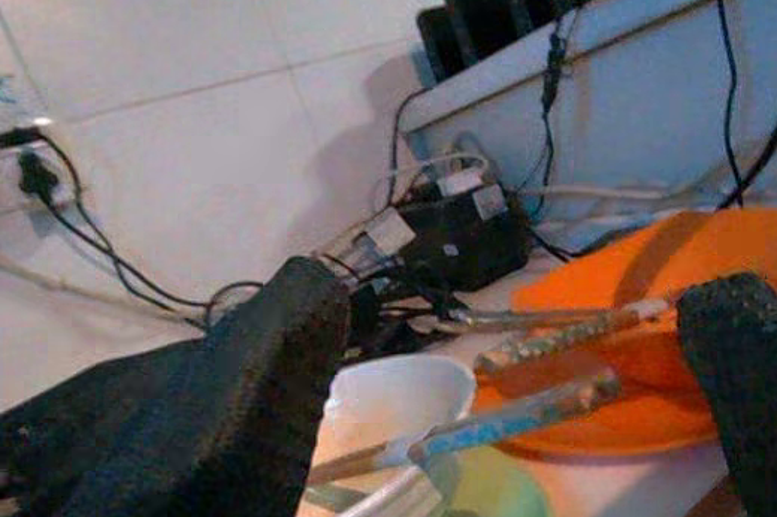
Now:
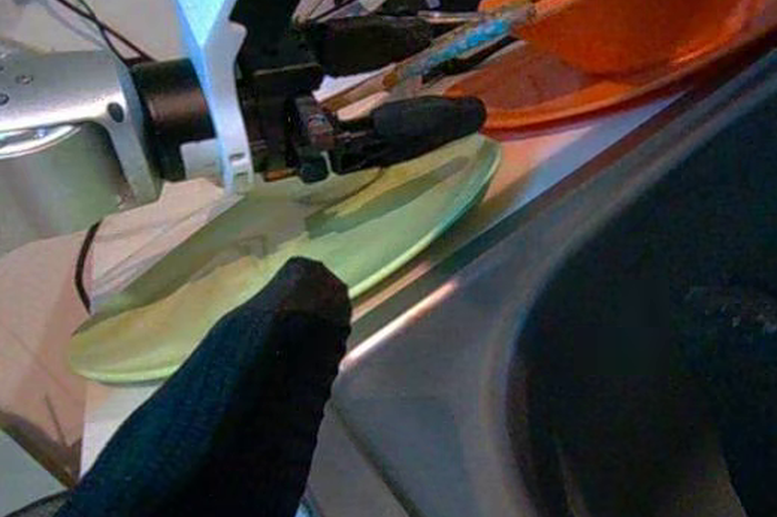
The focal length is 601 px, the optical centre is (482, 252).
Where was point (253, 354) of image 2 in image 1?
on the gripper
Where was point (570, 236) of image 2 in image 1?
out of view
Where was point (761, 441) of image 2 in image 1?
on the gripper
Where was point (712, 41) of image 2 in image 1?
hidden
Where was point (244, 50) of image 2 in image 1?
hidden
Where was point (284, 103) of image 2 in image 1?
hidden
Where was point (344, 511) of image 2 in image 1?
out of view
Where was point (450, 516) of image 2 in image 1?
out of view
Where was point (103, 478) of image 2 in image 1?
on the gripper
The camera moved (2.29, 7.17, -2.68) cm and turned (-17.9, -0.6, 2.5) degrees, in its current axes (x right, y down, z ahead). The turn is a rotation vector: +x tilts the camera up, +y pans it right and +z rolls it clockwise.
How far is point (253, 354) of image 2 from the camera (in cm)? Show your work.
In image 1: it moves with the camera, so can't triangulate
Depth ≈ 7.0 cm
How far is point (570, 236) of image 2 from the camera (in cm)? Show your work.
In image 1: out of view, so can't triangulate
Depth ≈ 23.5 cm
